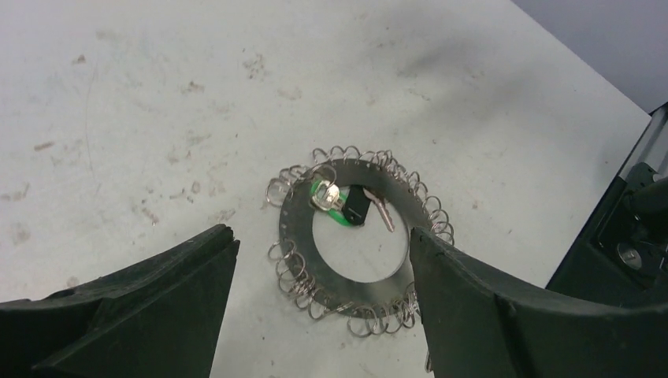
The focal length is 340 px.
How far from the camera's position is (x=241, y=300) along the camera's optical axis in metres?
0.239

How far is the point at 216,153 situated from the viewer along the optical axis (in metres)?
0.289

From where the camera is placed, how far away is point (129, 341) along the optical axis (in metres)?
0.074

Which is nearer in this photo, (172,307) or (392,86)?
(172,307)

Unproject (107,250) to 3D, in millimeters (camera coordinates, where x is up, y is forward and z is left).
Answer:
(-39, 230, 153)

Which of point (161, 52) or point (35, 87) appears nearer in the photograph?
point (35, 87)

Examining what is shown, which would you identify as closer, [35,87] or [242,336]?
[242,336]

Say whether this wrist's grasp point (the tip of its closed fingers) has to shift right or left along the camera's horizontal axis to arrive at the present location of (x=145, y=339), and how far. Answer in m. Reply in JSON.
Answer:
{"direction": "left", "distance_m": 0.039}

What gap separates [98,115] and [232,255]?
21.6 centimetres

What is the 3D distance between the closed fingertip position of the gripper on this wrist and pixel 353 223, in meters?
0.142

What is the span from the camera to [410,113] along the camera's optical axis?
383 mm

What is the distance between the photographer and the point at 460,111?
0.410 meters

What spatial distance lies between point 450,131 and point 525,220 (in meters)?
0.124

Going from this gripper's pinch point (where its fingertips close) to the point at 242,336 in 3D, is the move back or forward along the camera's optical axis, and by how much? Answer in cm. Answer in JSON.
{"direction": "forward", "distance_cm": 7.9}

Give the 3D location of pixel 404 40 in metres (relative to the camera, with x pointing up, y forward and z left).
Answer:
(0.202, 0.448, -0.096)

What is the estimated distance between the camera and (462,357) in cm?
8.8

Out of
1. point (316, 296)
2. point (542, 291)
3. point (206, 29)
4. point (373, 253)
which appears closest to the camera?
point (542, 291)

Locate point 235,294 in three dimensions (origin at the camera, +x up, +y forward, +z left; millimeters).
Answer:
(-72, 240, 68)

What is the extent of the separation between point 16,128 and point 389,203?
0.985 ft

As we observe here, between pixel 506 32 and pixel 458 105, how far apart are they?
0.761ft

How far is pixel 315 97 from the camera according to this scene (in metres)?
0.353

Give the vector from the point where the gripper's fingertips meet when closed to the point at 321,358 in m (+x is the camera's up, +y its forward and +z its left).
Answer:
(-0.098, 0.086, 0.002)

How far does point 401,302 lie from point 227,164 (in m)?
0.182

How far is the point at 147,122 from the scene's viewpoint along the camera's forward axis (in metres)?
0.284

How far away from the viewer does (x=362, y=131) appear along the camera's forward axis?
349mm

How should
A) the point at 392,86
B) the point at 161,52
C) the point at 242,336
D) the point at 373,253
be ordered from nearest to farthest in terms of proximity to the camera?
the point at 242,336 → the point at 373,253 → the point at 161,52 → the point at 392,86

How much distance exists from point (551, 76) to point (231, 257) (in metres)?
0.567
